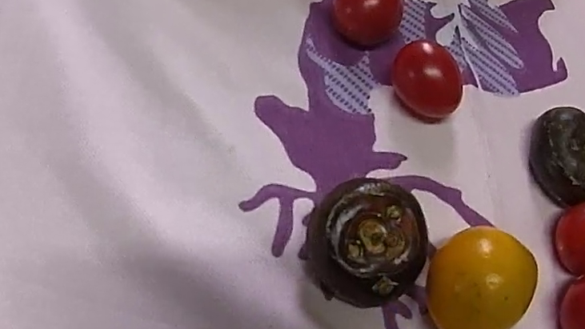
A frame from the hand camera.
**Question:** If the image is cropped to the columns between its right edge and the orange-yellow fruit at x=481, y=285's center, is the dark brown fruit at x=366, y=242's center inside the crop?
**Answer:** No

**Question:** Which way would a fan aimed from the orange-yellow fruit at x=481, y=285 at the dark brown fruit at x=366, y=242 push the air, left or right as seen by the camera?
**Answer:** Left

